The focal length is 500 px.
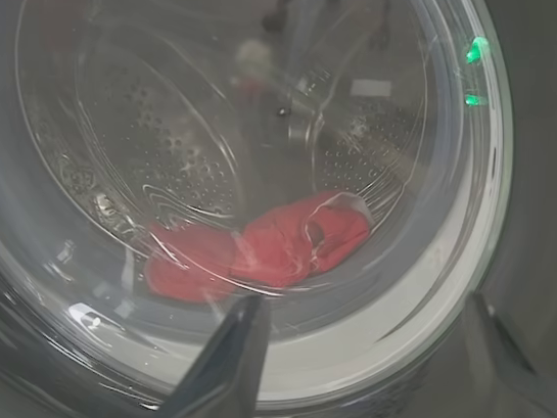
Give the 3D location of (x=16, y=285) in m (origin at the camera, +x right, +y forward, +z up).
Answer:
(-0.169, 0.355, -0.051)

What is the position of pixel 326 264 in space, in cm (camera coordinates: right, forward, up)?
(3.7, 38.3, -4.3)

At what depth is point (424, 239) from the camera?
33.8cm

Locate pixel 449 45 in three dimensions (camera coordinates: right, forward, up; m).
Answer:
(0.100, 0.287, 0.097)

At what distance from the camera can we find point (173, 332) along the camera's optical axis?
0.373m

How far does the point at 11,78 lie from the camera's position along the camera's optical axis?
1.081 feet

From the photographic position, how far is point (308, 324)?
0.368 m

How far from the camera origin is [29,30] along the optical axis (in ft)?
1.052

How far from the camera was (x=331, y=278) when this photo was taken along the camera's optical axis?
0.382 meters

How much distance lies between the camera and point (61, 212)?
14.83 inches

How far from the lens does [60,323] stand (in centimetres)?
36.2

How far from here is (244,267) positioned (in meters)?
0.403
